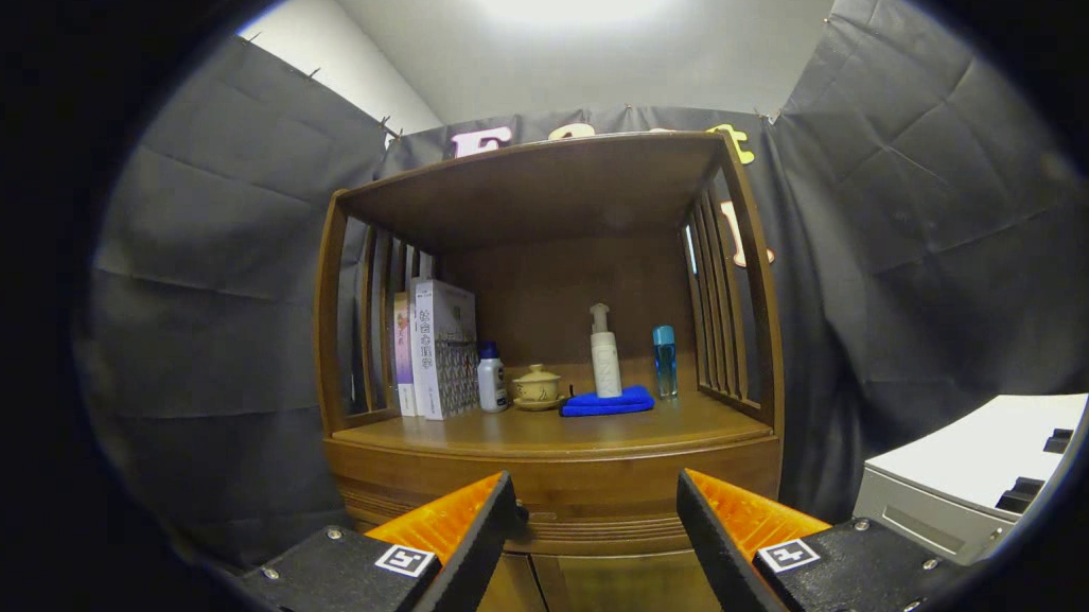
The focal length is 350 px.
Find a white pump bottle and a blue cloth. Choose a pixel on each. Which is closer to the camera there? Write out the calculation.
White pump bottle: at (603, 339), depth ≈ 58.7 cm
Blue cloth: at (636, 401), depth ≈ 49.8 cm
Depths: 49.8 < 58.7
Closer: blue cloth
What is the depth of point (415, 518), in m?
0.09
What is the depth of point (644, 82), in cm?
165.2
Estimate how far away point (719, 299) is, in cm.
46.4
